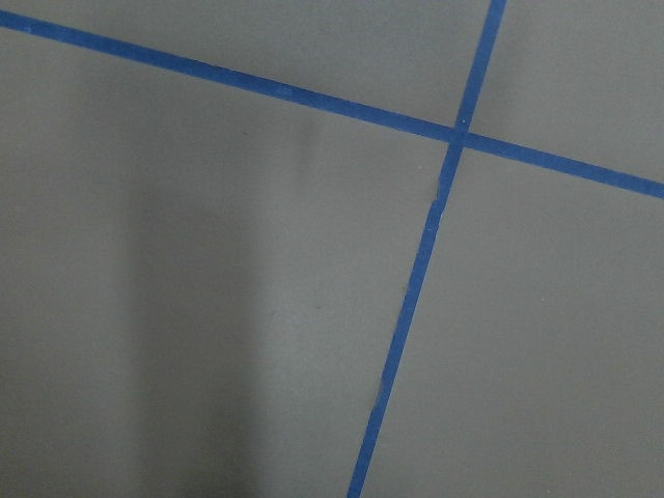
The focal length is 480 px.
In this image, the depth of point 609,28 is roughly 0.312 m.
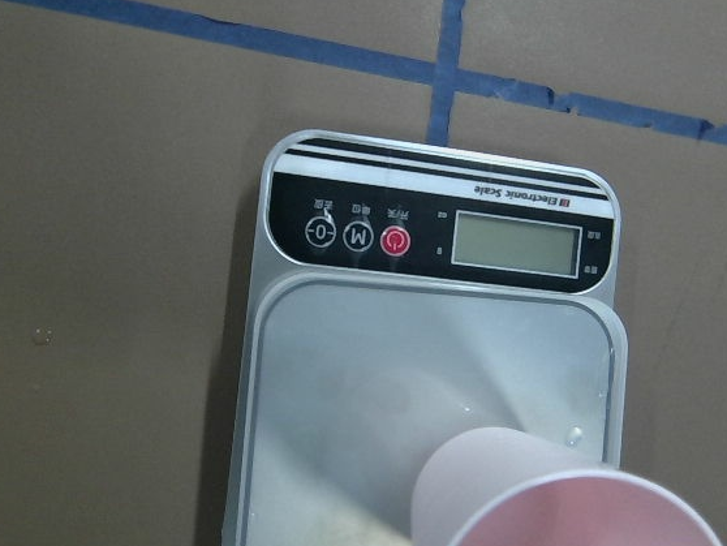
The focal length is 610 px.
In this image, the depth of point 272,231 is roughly 0.229 m.
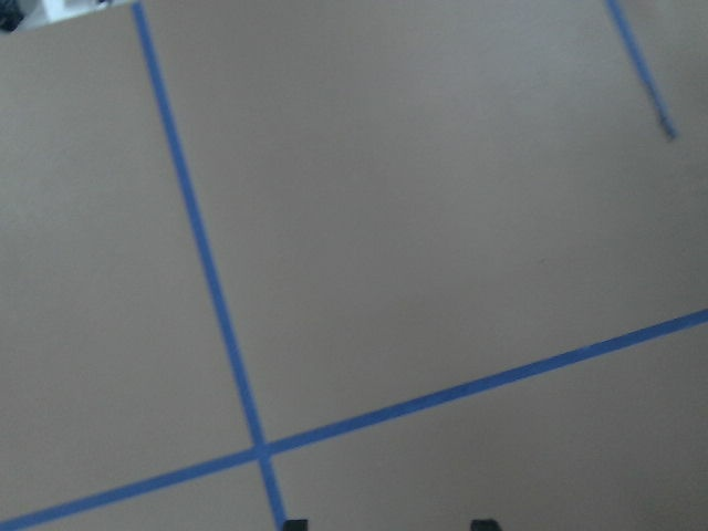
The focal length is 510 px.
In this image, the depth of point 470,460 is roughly 0.383 m.
